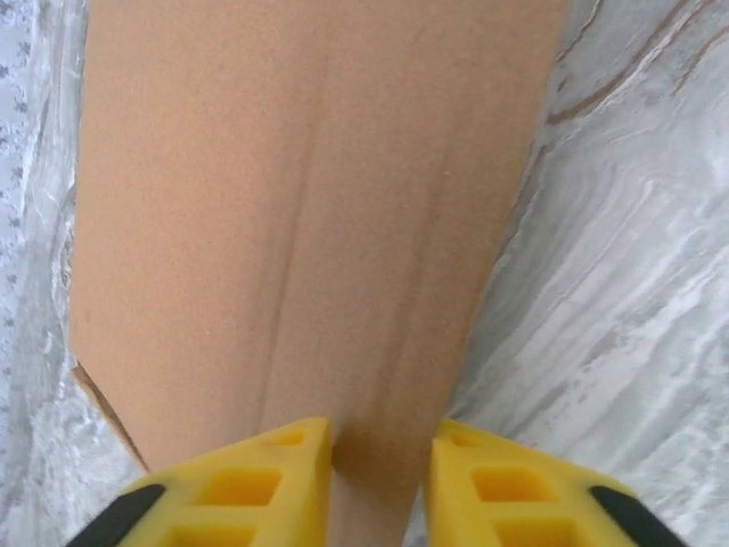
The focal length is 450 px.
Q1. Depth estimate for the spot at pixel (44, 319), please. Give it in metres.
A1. 0.406 metres or so.

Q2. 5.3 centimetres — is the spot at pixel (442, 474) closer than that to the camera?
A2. Nope.

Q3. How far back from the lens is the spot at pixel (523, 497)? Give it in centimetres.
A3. That's 7.0 centimetres.

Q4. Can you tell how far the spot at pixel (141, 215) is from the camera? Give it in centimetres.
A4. I'd estimate 18.2 centimetres.

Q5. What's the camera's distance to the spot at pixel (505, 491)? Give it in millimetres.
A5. The camera is 71 millimetres from the spot at pixel (505, 491).

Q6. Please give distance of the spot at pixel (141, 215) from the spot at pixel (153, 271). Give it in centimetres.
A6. Looks like 2.4 centimetres.

